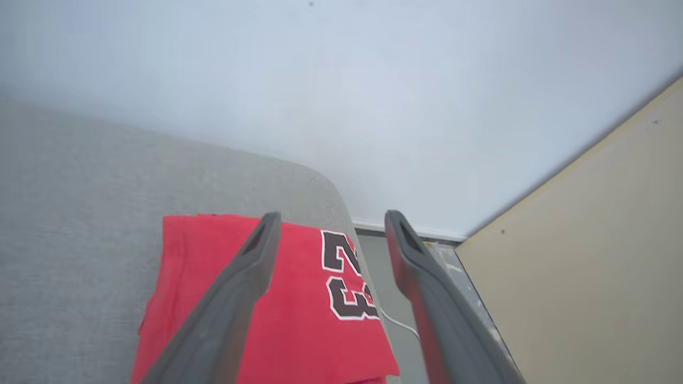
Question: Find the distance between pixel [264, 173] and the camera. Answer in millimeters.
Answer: 393 millimeters

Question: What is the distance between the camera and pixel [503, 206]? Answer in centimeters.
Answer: 91.0 centimeters

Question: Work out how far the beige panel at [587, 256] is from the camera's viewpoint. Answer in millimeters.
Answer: 700 millimeters

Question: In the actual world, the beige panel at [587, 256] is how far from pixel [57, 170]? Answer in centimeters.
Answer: 107.4 centimeters

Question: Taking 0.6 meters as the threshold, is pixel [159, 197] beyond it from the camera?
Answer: No

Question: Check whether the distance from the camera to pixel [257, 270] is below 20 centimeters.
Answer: Yes

